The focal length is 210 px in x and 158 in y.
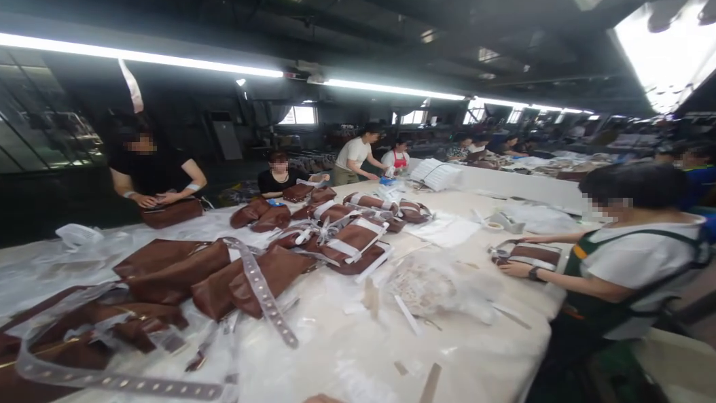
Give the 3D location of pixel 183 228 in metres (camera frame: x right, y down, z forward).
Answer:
(-1.069, 0.223, 1.256)

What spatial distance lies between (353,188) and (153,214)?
1.666m

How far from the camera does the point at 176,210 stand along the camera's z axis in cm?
141.2

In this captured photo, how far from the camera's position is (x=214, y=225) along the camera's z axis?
1381 millimetres

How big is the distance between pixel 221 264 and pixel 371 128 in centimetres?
217.0

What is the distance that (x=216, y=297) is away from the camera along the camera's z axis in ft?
2.369

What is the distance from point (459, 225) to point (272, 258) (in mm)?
1225

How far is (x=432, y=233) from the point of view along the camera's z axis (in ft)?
4.393

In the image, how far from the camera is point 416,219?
1.417 m

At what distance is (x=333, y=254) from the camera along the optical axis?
0.856 metres

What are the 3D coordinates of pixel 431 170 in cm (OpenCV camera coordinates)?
(68.0, -38.0, 207.1)

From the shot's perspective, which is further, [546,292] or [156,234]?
[156,234]

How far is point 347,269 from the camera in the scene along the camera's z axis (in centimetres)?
92.0

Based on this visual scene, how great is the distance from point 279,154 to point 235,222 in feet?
3.155

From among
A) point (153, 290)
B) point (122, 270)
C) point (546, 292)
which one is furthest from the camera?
point (546, 292)

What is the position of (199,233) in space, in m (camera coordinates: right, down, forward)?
(-0.959, 0.263, 1.234)

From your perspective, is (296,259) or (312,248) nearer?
(296,259)

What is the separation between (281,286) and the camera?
768 mm

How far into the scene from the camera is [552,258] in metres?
1.036

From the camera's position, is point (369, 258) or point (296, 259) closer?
point (296, 259)

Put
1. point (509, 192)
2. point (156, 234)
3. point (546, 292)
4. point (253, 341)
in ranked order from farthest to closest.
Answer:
point (509, 192) → point (156, 234) → point (546, 292) → point (253, 341)

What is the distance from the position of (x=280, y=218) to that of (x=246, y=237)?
0.823ft

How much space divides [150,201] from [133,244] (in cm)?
34.9
